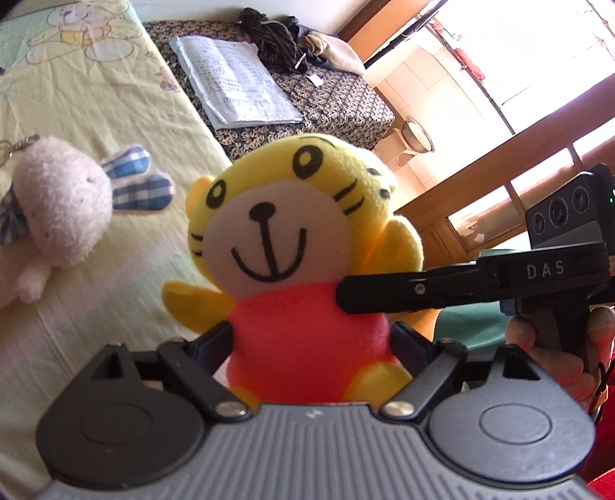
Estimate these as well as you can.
range to the bed located at <96, 115>	185 millimeters
range to the flowery cloth located at <338, 96>	746 millimeters
range to the yellow tiger toy located at <296, 246>	117 millimeters
range to pixel <481, 231>	1223 millimeters
